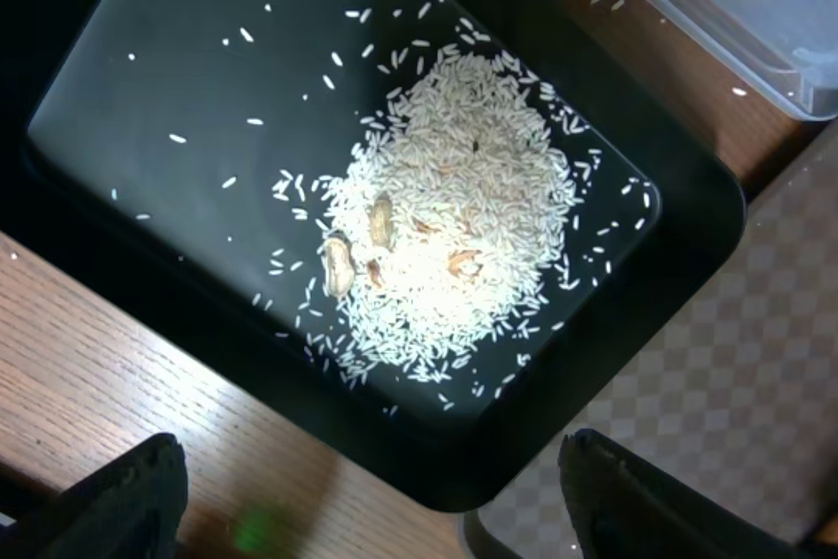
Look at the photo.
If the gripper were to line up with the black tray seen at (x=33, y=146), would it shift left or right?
Left, that's it.

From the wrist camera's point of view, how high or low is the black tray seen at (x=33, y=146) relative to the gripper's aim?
Shift 29 mm up to line up.

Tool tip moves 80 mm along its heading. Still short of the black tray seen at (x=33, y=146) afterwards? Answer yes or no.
Yes.

